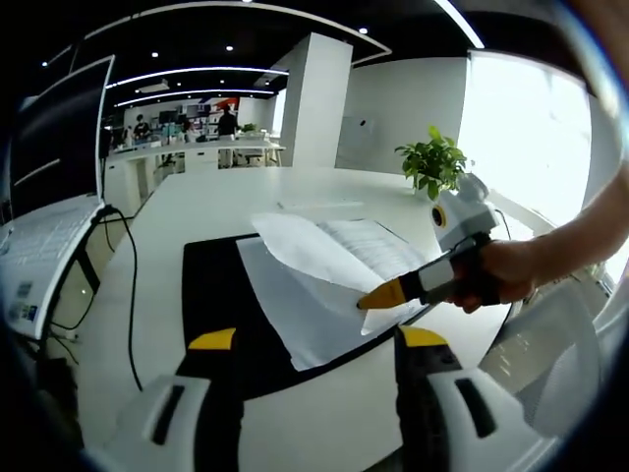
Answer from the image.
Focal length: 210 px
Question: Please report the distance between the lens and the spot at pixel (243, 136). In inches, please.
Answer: 163.1 in

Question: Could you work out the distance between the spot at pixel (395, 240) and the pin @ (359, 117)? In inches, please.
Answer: The camera can't see the pin from here.

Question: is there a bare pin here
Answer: no

